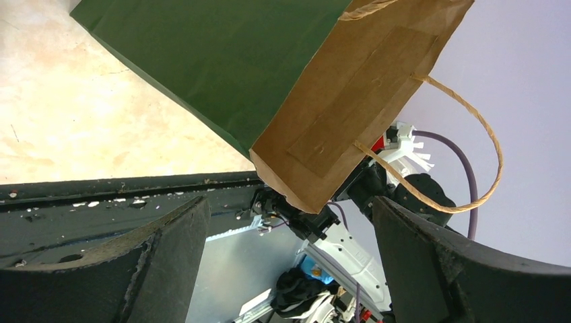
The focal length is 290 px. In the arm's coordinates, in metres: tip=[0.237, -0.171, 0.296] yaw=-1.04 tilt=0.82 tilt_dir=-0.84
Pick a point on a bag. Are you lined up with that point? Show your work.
Bag: at (288, 70)
Spot straight below the gripper: (91, 54)
Error right in the image ~ 0.028 m
Error up in the image ~ 0.052 m, ignoring height (the point only appears below the landing spot because of the viewpoint)
Image right, in the arm's axes = (cos(yaw), sin(yaw)) = (cos(-1.04), sin(-1.04)) = (0.506, -0.862)
Image up, in the arm's axes = (-sin(yaw), cos(yaw)) = (0.862, 0.506)
Move = error right * image right + error up * image up = 0.028 * (0.506, -0.862) + 0.052 * (0.862, 0.506) = (0.059, 0.002) m
Target = tip + move = (0.237, -0.171) + (0.059, 0.002) = (0.296, -0.169) m
Length of the move = sqrt(0.059**2 + 0.002**2) = 0.059 m
Lined up (within 0.02 m)? 0.059 >= 0.02, so no
